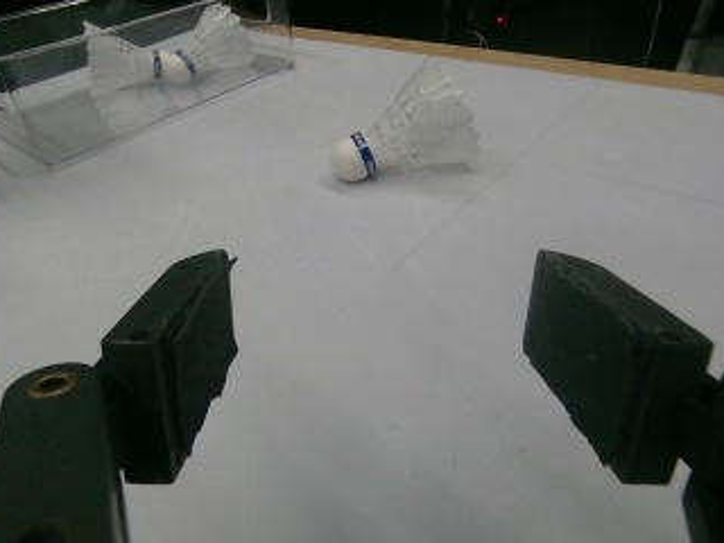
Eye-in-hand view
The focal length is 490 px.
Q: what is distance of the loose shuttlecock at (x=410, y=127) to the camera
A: The range from the camera to the loose shuttlecock at (x=410, y=127) is 265 mm.
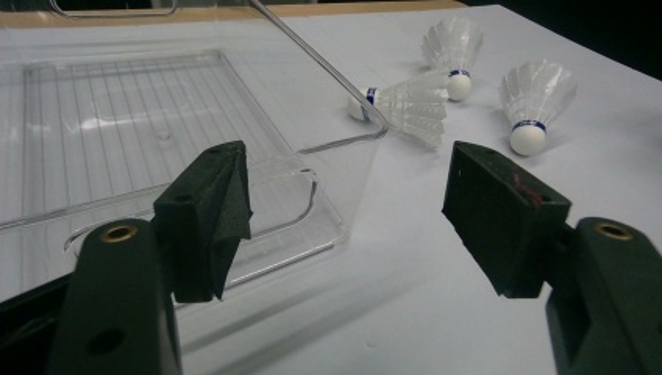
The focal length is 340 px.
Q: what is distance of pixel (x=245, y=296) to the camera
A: The range from the camera to pixel (x=245, y=296) is 158 mm.
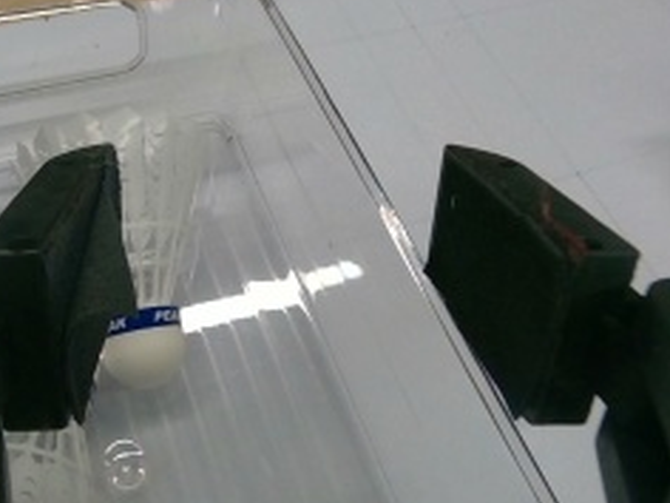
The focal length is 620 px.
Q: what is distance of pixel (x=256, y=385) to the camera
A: The range from the camera to pixel (x=256, y=385) is 206 mm.
